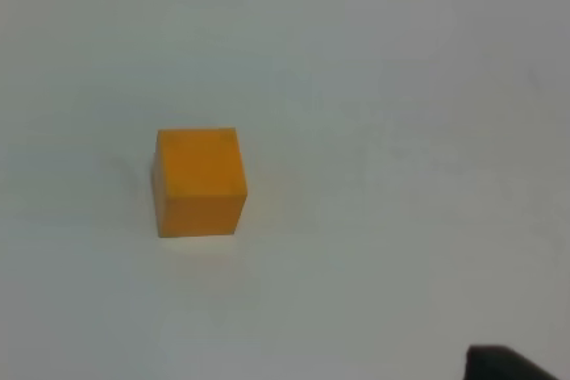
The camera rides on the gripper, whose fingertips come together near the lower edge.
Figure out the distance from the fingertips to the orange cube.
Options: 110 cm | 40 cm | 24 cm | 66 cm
24 cm
